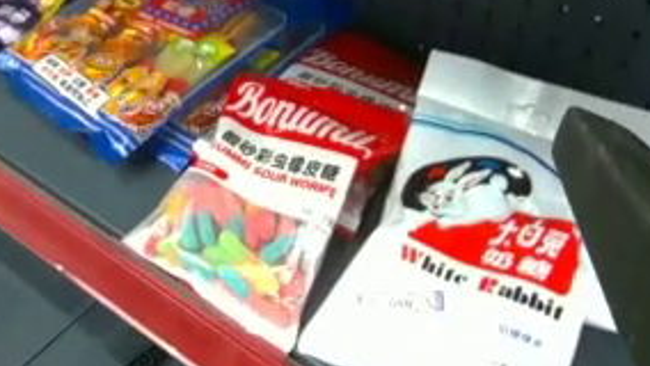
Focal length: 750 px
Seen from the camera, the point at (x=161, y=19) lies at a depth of 58.7 centimetres.
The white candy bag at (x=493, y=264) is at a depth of 43.9 centimetres.
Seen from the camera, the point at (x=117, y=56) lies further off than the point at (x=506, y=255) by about 11.4 centimetres.
